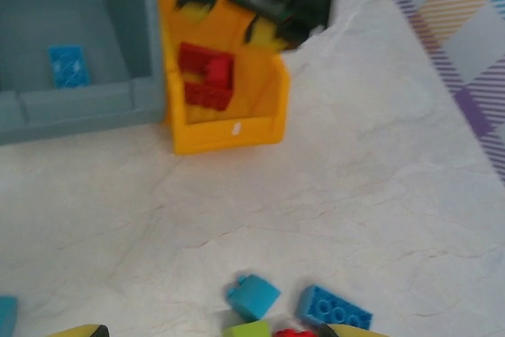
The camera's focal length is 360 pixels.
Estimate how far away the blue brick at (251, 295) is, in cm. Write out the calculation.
True size ≈ 3.8 cm
Opposite edges: (237, 312), (265, 280)
Size in pixels = √((265 − 237)² + (312 − 280)²) = 43 px
Depth = focal length × true size ÷ size in pixels = 360 × 3.8 ÷ 43 = 31.8 cm
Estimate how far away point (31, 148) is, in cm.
33.2
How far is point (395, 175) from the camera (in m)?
0.439
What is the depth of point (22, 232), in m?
0.300
